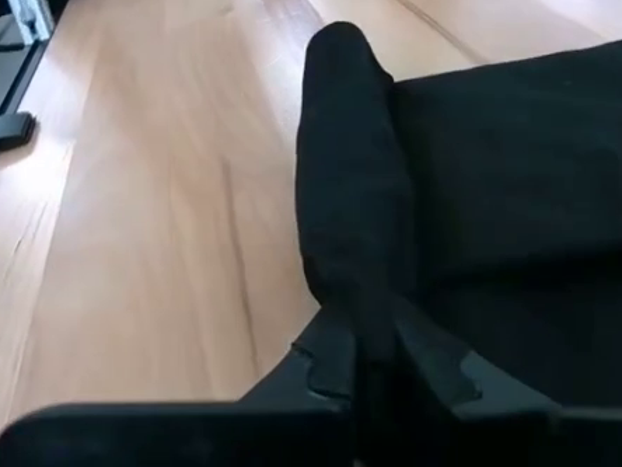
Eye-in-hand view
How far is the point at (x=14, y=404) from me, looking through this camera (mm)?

120

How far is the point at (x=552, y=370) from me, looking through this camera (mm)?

97

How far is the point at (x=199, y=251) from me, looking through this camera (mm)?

143

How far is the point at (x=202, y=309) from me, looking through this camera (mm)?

128

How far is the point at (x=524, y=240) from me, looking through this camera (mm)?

118

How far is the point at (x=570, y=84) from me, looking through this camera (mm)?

159

